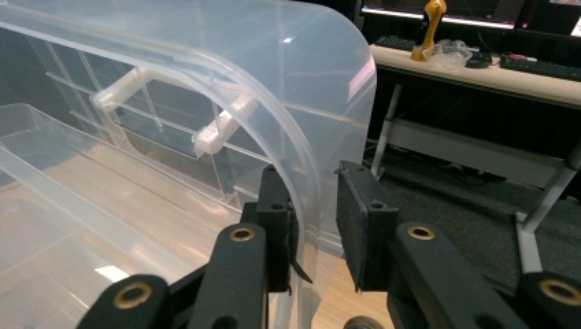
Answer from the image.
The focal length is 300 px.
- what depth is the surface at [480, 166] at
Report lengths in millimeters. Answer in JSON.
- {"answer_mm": 1372}
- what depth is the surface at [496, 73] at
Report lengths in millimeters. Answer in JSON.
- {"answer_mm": 947}
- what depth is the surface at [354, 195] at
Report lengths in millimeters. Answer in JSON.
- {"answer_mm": 86}
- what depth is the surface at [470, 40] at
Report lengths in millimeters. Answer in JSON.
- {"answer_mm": 1165}
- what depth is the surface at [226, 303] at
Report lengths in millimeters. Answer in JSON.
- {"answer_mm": 52}
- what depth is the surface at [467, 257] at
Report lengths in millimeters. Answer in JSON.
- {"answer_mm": 1234}
